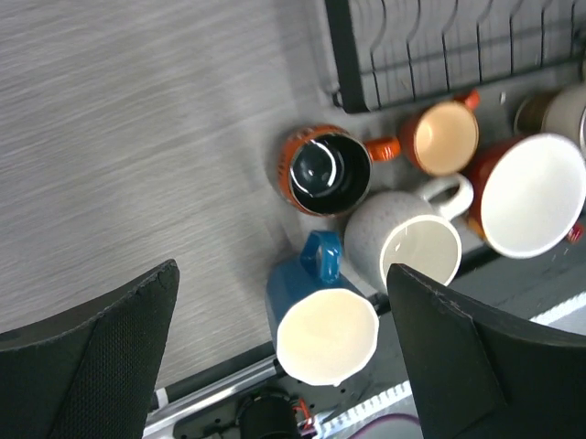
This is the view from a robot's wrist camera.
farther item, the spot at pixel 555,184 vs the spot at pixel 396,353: The spot at pixel 396,353.
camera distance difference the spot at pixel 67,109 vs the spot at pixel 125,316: 199 mm.
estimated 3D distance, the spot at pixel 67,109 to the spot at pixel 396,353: 423 mm.
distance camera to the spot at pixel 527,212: 338 mm.
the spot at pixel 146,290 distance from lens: 111 mm.
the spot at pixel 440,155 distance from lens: 323 mm.
